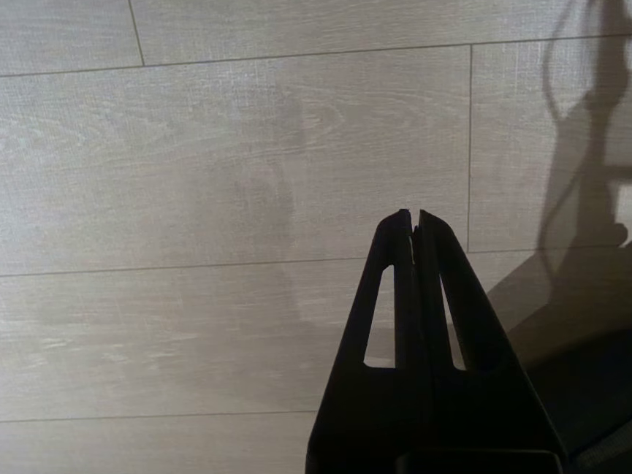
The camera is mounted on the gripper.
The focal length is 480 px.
Tell me the distance between the surface at (316, 192) and the surface at (171, 392). Measure in inches.
12.1
Tell me the distance between the surface at (16, 360) and the surface at (317, 209). Measure in inches.
16.1
Tell me the distance between the surface at (579, 6) and the surface at (117, 284). Measure in inches.
20.4
What's the distance from my viewpoint to the surface at (317, 209) (inches)?
18.6
In terms of depth, which comes first from the camera: the surface at (316, 192) or the surface at (16, 360)?
surface at (316, 192)
between the surface at (171, 392) and the surface at (579, 6) which is further from camera
surface at (171, 392)
Tell me the distance between the camera and the surface at (117, 284). Measure in inches.
21.0
Guess how far the surface at (109, 353) is from the lens. Measure in inches.
22.5
